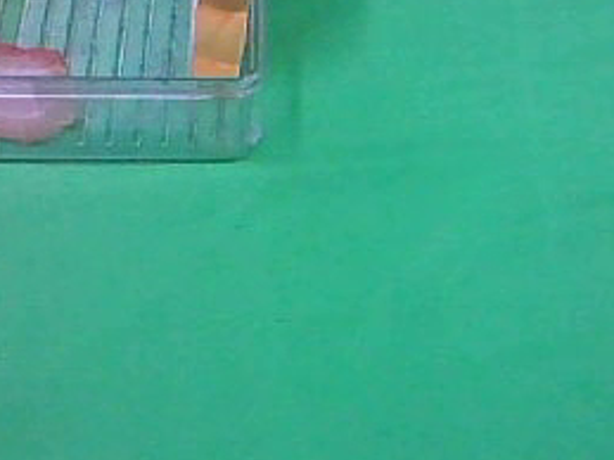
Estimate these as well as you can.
Prompt: What is the depth value of the spot at (22, 43)? No need to be exact.
Response: 49 cm

Prompt: What is the depth value of the spot at (304, 439)? No need to be exact.
Response: 39 cm

Prompt: What is the depth value of the spot at (420, 269)? No need to be exact.
Response: 43 cm

Prompt: What is the depth value of the spot at (477, 354)? No need to be exact.
Response: 41 cm

Prompt: What is the depth value of the spot at (579, 197)? No need to be exact.
Response: 45 cm

Prompt: What is the depth value of the spot at (321, 20)? No need to be exact.
Response: 51 cm

Prompt: Tell me the distance from the viewpoint to the spot at (29, 435). No need to be exact.
Response: 39 cm

